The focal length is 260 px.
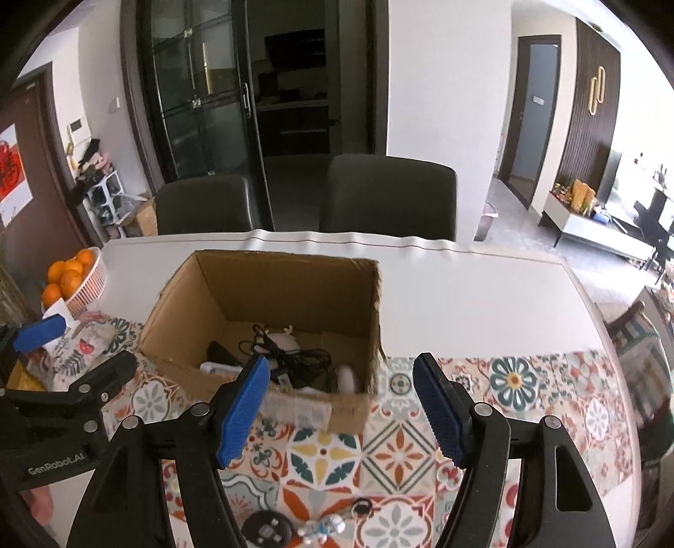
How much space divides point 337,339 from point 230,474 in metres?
0.244

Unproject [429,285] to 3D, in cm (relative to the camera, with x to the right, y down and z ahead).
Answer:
(16.3, -0.9, 45.8)

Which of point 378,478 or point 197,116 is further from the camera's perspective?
point 197,116

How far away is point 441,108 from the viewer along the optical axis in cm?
95.8

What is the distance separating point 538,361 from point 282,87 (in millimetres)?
3557

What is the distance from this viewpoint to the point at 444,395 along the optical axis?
0.082m

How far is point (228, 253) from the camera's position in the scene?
28.9cm

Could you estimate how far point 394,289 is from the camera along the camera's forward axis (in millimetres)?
453

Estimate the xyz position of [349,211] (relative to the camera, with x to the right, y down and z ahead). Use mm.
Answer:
(23, -221, 707)

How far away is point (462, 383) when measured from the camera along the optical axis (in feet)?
1.061

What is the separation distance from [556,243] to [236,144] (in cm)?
269.6

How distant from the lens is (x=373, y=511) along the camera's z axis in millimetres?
214

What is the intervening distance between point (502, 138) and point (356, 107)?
8.644 ft

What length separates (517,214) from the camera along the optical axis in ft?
7.113

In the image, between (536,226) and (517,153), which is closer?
(536,226)

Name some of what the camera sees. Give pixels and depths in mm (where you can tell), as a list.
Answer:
- black fob (267, 530)
- black cable (294, 358)
- open cardboard box (270, 290): 323 mm

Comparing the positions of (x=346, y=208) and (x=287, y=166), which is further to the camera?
(x=287, y=166)

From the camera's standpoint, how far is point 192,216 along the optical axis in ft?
2.092
